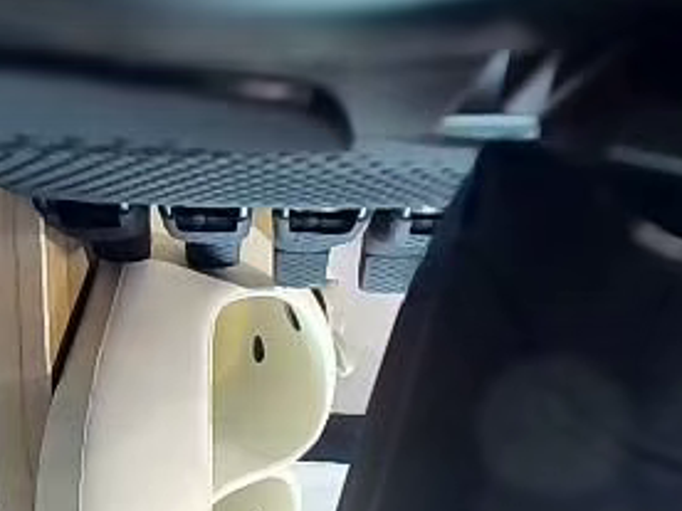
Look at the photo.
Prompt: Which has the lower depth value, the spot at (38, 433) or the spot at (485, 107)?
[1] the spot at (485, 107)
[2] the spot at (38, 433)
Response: 1

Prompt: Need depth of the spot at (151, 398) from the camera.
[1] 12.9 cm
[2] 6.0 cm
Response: 1

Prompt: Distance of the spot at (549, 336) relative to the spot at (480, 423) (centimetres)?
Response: 0.8 cm

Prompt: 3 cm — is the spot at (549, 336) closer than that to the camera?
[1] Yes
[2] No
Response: 2

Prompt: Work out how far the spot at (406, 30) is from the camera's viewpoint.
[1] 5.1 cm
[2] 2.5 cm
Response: 1

